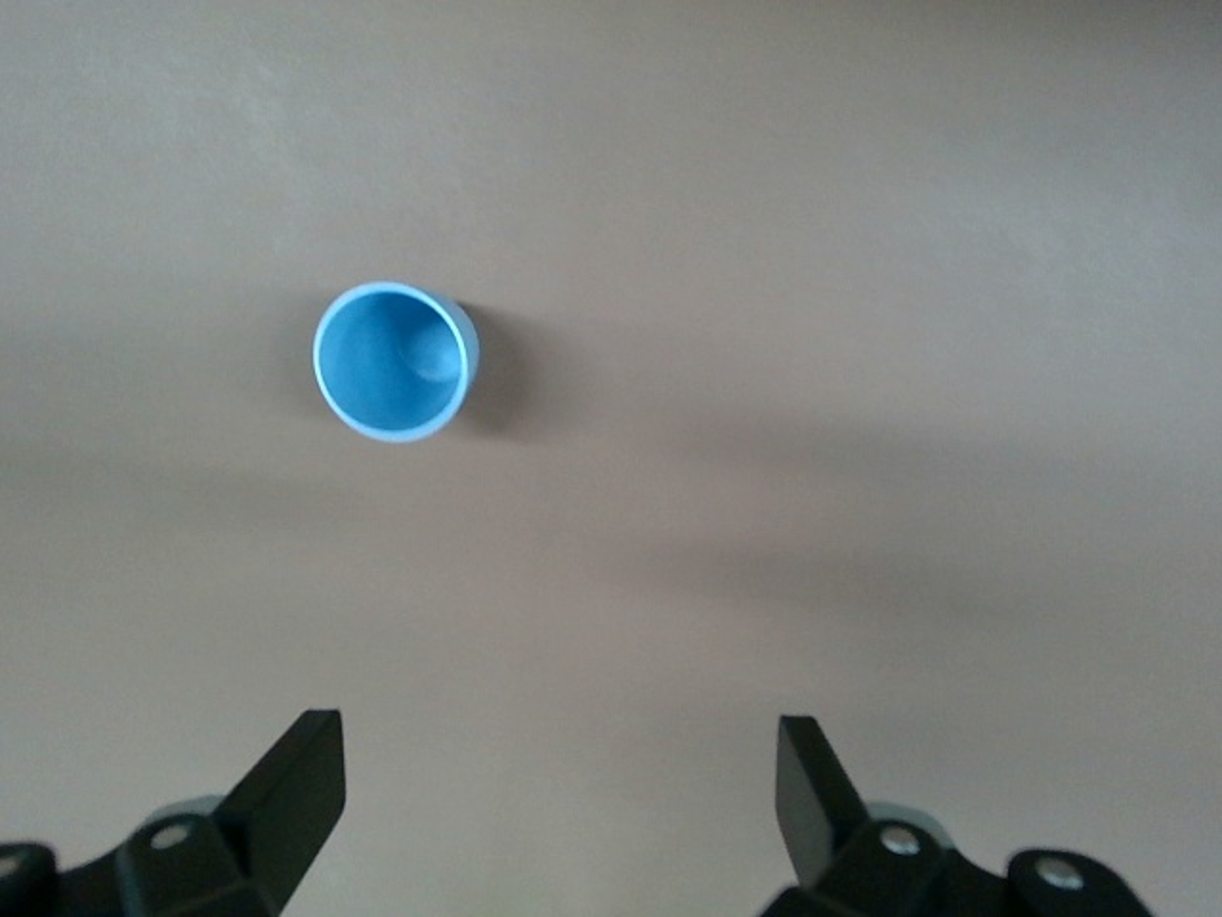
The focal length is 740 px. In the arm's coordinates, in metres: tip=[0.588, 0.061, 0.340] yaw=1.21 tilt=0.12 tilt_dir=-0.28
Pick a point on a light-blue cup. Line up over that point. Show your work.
Light-blue cup: pixel (396, 344)
Going straight down, the gripper lands at: (588, 436)
Gap right in the image ≈ -0.119 m
Gap up in the image ≈ 0.062 m
Image right, in the arm's axes = (cos(yaw), sin(yaw)) = (cos(1.21), sin(1.21)) = (0.353, 0.936)
Image up, in the arm's axes = (-sin(yaw), cos(yaw)) = (-0.936, 0.353)
Move = gap right * image right + gap up * image up = -0.119 * (0.353, 0.936) + 0.062 * (-0.936, 0.353) = (-0.100, -0.089) m
New position = tip + move = (0.588, 0.061) + (-0.100, -0.089) = (0.488, -0.028) m
Length of the move = sqrt((-0.100)^2 + (-0.089)^2) = 0.134 m
Lined up already (within 0.02 m)? 0.134 >= 0.02, so no
